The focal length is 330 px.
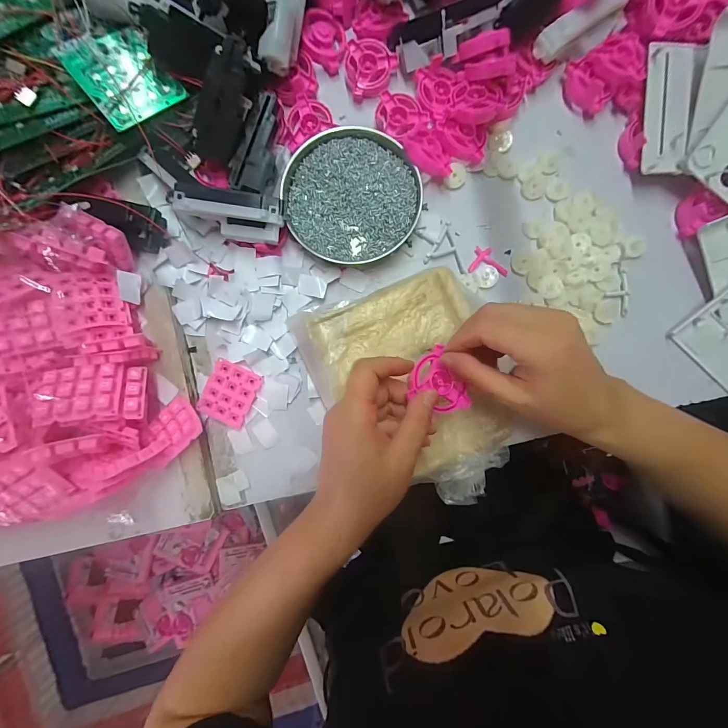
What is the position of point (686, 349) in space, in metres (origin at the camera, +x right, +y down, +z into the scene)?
(0.330, -0.015, 0.343)

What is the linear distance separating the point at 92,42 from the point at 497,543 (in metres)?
0.616

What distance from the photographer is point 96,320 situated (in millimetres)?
301

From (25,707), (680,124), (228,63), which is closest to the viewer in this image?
(228,63)

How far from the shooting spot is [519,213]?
0.352 m

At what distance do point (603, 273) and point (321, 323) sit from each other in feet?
0.957

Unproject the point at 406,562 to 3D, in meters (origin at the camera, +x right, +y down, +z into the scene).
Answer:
(0.051, 0.233, 0.394)

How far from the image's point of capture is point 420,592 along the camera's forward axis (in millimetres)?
261

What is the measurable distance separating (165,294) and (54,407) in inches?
5.36

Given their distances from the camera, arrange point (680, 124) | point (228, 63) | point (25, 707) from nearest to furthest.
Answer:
point (228, 63) → point (680, 124) → point (25, 707)

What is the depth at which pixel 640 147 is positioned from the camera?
13.00 inches

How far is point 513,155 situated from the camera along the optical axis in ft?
1.157

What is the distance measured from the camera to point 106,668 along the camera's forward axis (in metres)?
1.014

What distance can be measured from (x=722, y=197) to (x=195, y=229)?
0.518 meters

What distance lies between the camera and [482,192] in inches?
13.91

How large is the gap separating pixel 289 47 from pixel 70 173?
23.9 centimetres

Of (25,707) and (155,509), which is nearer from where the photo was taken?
(155,509)

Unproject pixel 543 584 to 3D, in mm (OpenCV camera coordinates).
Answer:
(120, 147, 224)

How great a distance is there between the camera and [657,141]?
1.075 feet

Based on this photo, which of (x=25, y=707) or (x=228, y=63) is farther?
(x=25, y=707)

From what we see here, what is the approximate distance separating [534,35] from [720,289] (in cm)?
30.8

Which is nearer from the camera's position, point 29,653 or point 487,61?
point 487,61

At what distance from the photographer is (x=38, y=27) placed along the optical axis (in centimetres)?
29.1
